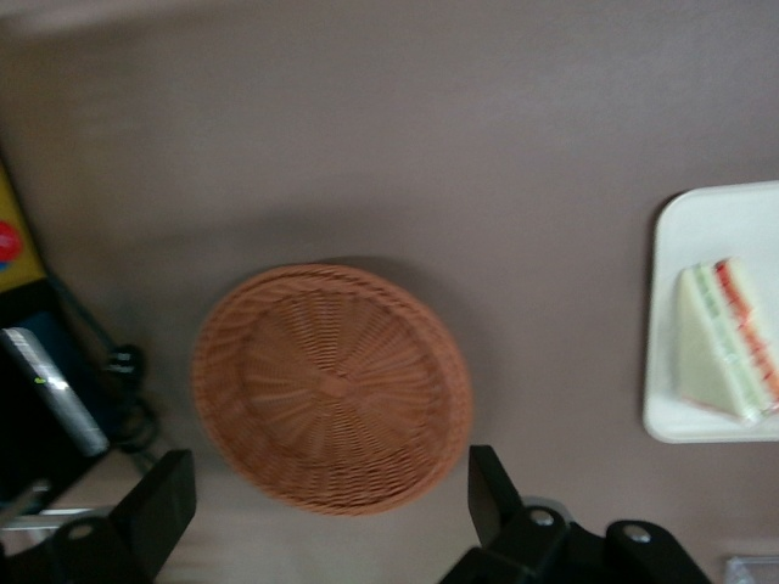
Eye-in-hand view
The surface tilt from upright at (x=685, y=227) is 88 deg.
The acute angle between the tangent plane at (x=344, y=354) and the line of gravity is 88 deg.
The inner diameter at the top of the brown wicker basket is 27.4 cm.
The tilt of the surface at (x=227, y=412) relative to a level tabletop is 56 deg.
